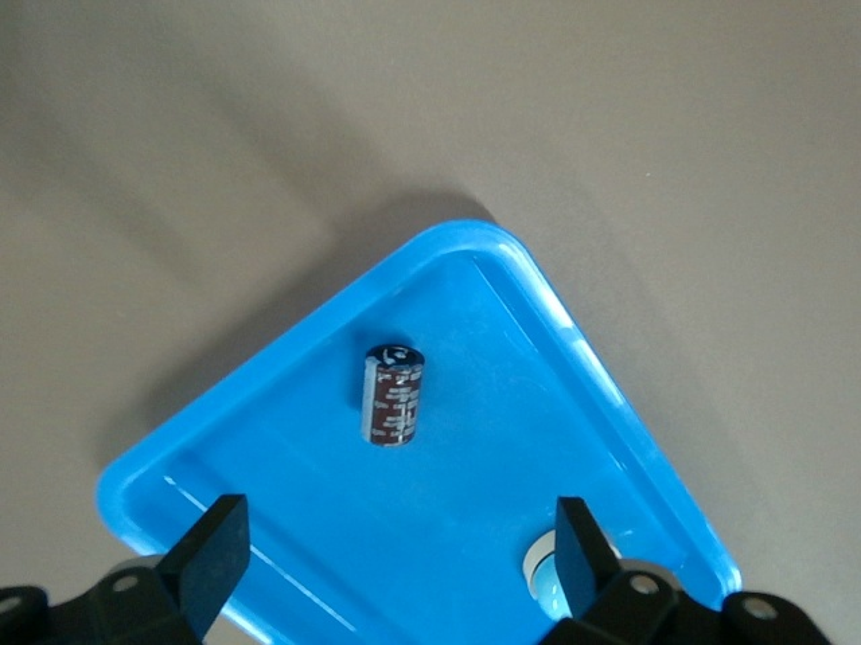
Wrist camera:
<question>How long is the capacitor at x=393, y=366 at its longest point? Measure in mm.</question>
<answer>51 mm</answer>
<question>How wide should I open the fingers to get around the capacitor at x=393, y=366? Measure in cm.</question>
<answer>2.7 cm</answer>
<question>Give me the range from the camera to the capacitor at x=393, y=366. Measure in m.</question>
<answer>0.254 m</answer>
